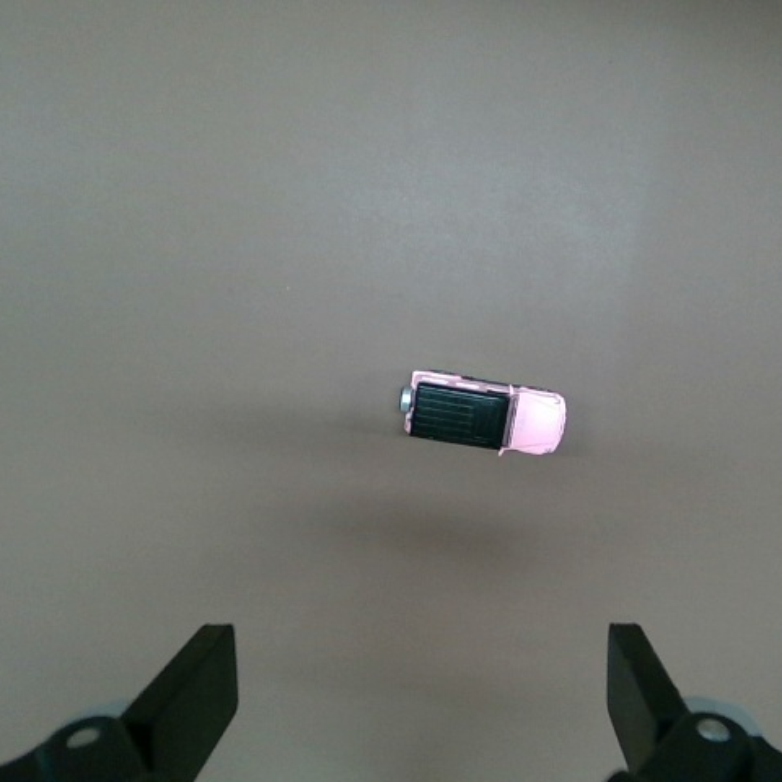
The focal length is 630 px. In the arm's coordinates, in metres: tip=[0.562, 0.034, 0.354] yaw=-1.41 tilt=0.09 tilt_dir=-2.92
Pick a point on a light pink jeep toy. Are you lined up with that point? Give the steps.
Light pink jeep toy: pixel (448, 408)
Going straight down, the gripper lands at: (446, 410)
Offset right in the image ≈ 0.001 m
Offset up in the image ≈ 0.002 m
Image right, in the arm's axes = (cos(yaw), sin(yaw)) = (cos(-1.41), sin(-1.41)) = (0.160, -0.987)
Image up, in the arm's axes = (-sin(yaw), cos(yaw)) = (0.987, 0.160)
Move = offset right · image right + offset up · image up = 0.001 · (0.160, -0.987) + 0.002 · (0.987, 0.160) = (0.002, -0.001) m
New position = tip + move = (0.562, 0.034) + (0.002, -0.001) = (0.564, 0.033) m
Distance to move = √(0.002² + (-0.001)²) = 0.002 m
Lined up (within 0.02 m)? 0.002 < 0.02, so yes
